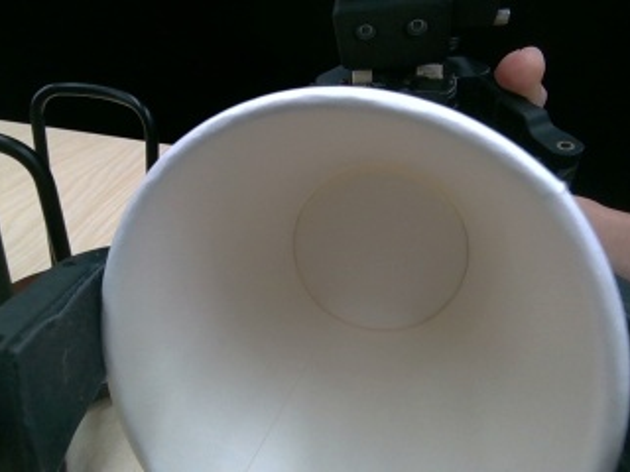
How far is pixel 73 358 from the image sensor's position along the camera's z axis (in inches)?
2.38

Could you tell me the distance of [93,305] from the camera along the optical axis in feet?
0.21

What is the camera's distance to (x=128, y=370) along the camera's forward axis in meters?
0.07

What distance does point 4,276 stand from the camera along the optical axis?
12.7cm

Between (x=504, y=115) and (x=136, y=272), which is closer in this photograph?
(x=136, y=272)

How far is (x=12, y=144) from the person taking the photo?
0.13 meters

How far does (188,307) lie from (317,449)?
0.123 ft

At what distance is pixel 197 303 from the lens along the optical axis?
81 millimetres

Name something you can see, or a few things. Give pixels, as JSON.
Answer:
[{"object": "cup", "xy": [369, 295]}]

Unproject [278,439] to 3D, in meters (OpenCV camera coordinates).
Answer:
(-0.007, 0.040, 0.084)

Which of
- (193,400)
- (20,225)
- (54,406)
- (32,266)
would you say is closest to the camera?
(54,406)

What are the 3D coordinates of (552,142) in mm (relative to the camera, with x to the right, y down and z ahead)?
(83, -33, 158)

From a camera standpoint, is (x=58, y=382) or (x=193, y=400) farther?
(x=193, y=400)

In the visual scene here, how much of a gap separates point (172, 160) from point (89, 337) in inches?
1.23

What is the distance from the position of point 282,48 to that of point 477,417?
723mm

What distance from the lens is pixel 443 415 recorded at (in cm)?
8.0

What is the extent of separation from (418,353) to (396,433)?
0.02 meters

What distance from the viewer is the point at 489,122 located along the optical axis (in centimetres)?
18.3
